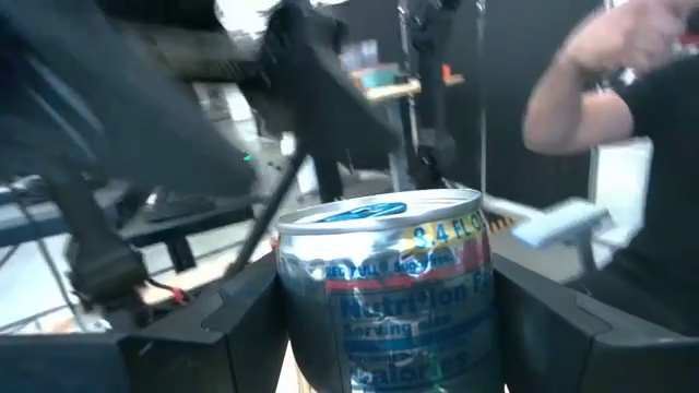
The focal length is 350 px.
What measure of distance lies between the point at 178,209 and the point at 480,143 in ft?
7.06

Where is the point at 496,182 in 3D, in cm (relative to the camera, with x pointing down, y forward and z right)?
(-12.3, 252.5, 102.8)

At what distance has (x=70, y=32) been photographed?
74mm

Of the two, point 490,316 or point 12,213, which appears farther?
point 12,213

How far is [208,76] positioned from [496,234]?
7.479 feet

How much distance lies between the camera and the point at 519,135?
223.5cm

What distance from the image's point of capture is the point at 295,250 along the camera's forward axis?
77 millimetres

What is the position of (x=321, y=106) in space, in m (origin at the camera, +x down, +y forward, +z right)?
(-0.040, 0.151, -0.013)

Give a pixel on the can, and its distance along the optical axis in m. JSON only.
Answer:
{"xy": [384, 288], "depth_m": 0.068}

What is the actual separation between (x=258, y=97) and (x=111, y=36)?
97mm

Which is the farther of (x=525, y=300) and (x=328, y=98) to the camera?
(x=328, y=98)

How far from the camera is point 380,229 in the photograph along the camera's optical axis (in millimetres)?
69

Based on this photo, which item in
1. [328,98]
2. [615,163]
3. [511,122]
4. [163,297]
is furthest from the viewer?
[511,122]

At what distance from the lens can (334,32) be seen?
168 mm

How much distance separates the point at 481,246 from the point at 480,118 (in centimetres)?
254.9

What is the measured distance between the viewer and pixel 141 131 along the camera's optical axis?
74mm

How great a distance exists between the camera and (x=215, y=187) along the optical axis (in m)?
0.07

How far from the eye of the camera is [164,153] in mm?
74
